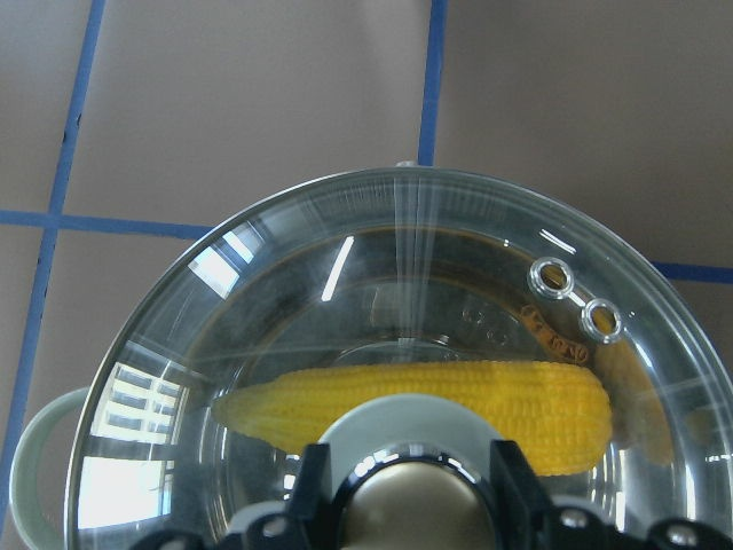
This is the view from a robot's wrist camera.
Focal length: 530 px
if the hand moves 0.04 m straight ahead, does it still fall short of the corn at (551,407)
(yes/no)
Yes
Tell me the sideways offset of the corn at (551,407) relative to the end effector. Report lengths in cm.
My estimate is 6.6 cm to the right.
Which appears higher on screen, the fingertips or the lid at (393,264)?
The lid at (393,264) is higher in the image.
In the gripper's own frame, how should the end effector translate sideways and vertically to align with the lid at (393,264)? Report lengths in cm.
The gripper should go 0.1 cm to the left and 5.6 cm up.
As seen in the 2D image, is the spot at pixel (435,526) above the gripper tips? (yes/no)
No.
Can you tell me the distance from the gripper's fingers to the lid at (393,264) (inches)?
The lid at (393,264) is 4.2 in away.
